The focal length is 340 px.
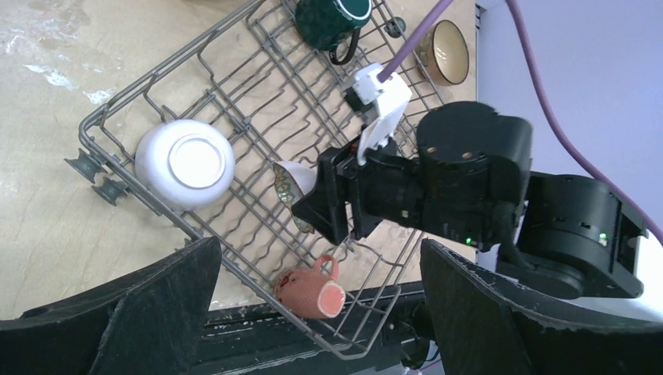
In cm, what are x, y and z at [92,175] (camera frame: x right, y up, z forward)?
(-21.0, 1.2, 28.9)

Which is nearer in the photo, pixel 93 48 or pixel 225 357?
pixel 93 48

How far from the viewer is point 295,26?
522 millimetres

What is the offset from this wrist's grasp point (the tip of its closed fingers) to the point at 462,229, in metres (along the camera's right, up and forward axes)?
(0.107, -0.007, 0.116)

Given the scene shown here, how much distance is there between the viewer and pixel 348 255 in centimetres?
57.3

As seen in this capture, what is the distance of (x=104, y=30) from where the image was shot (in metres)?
0.37

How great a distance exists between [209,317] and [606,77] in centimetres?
87.9

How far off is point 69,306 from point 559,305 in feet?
0.37

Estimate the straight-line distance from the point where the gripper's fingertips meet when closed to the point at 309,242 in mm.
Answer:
382

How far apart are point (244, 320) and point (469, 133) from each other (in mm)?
384

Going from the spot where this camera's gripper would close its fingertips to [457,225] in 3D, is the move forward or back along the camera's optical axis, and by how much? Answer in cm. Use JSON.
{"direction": "forward", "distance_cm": 11.6}

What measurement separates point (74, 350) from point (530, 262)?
0.819 feet

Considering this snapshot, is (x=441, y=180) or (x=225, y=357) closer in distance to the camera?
(x=441, y=180)

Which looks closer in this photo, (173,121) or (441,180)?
(441,180)

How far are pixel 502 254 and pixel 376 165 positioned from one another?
12.2 centimetres

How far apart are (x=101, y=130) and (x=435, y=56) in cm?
56.6

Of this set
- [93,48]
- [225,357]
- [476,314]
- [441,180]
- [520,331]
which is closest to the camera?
[520,331]

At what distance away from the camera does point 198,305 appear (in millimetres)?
123

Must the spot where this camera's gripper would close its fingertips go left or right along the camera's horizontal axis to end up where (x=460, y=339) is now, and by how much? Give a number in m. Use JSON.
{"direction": "right", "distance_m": 0.045}

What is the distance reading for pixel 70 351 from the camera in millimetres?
64

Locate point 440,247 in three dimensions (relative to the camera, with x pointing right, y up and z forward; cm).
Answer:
(3.9, -2.2, 12.6)

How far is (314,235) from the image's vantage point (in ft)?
1.74

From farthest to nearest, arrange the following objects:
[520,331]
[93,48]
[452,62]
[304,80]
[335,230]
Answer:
[452,62] → [304,80] → [93,48] → [335,230] → [520,331]

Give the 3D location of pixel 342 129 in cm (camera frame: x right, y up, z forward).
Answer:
(1.0, 10.1, 57.2)

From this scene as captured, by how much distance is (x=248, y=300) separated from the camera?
461 millimetres

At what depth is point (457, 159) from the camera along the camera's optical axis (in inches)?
8.20

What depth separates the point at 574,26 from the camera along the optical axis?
0.76 metres
